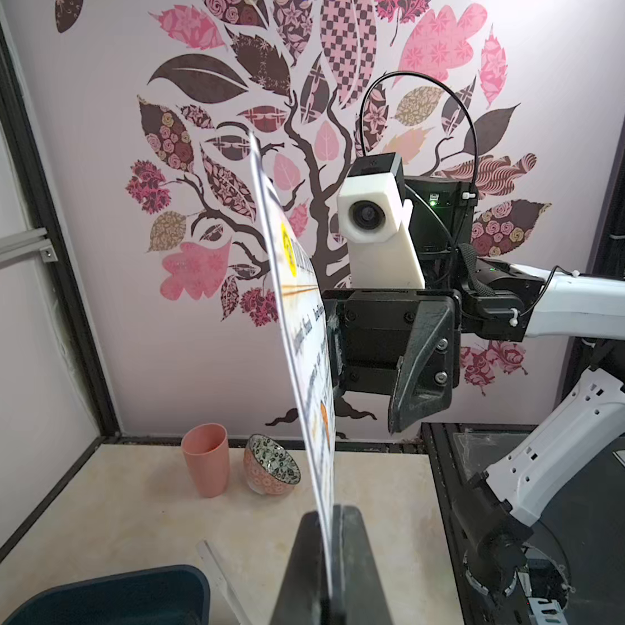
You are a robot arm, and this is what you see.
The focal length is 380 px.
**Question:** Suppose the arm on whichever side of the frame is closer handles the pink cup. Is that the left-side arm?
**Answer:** yes

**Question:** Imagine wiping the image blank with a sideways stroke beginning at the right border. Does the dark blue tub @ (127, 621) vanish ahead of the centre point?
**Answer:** no

